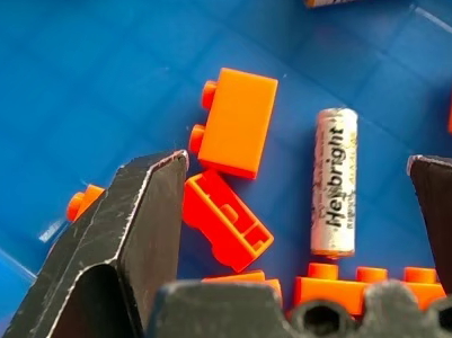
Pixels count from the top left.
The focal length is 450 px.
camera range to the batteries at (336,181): 15 cm.
